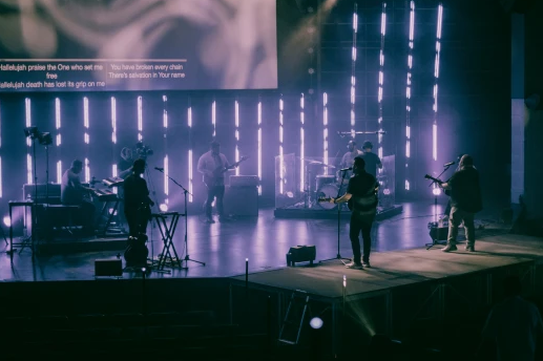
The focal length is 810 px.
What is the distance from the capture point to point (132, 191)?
11439mm

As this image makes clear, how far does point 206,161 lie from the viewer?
15.8 metres

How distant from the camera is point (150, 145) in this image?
1729 cm

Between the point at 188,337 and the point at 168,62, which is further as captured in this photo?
the point at 168,62

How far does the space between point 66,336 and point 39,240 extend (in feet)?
15.7

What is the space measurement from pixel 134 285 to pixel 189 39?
670 centimetres

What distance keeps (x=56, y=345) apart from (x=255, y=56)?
9548 mm

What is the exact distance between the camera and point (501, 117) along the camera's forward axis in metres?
19.0

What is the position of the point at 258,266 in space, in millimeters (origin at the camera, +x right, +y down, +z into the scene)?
(-171, 1173, 11161)

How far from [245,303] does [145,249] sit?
173cm

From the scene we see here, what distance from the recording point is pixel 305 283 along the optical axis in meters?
9.69

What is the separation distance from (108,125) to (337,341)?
9.27 m

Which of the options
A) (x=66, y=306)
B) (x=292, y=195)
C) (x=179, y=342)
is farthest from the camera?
(x=292, y=195)

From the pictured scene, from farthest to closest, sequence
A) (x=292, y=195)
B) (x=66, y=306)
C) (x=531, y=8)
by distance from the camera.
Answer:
(x=292, y=195)
(x=531, y=8)
(x=66, y=306)

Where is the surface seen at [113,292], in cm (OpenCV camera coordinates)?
(-201, 143, 1046)

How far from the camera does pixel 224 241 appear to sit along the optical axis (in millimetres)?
13313

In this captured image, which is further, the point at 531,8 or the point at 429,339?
the point at 531,8

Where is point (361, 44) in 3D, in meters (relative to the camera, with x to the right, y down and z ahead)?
(2.08, -3.14, 18.62)

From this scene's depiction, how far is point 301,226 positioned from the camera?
1518 cm

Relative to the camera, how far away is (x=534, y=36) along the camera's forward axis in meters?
13.8

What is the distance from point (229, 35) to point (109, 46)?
236 cm

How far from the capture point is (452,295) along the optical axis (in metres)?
11.2

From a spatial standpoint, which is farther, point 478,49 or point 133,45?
point 478,49
